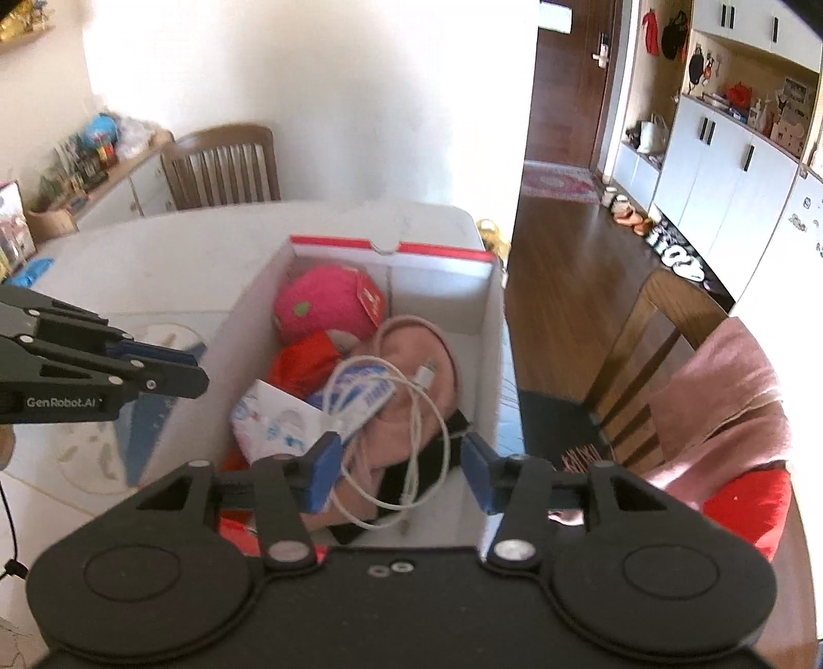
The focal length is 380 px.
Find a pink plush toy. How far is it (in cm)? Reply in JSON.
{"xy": [338, 300], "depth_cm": 33.2}
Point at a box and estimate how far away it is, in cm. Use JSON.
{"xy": [450, 286], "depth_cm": 37.3}
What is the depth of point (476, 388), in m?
0.365
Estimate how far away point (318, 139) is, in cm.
114.7
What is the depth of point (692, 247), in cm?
172.9
